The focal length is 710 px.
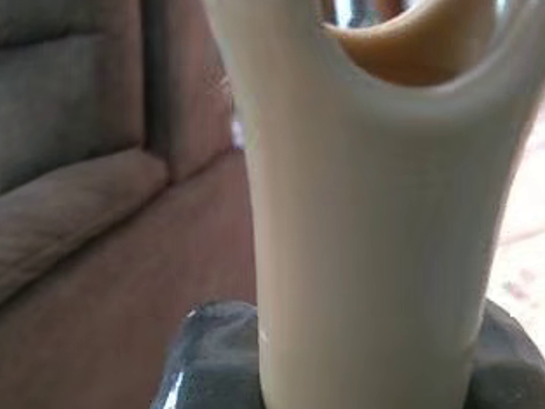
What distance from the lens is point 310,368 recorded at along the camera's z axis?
6.0 centimetres

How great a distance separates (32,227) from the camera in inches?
36.74

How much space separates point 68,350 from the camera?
37.56 inches

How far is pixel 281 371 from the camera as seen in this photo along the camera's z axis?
0.062 m

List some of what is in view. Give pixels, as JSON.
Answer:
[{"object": "cream broom handle", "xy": [383, 221]}]

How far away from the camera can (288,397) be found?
62 millimetres

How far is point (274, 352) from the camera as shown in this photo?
63 millimetres

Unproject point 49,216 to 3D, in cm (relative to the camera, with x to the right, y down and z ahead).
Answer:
(-29.4, 1.8, 95.2)

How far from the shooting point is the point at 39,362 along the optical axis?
0.915m

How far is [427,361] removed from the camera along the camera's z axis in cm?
5.9
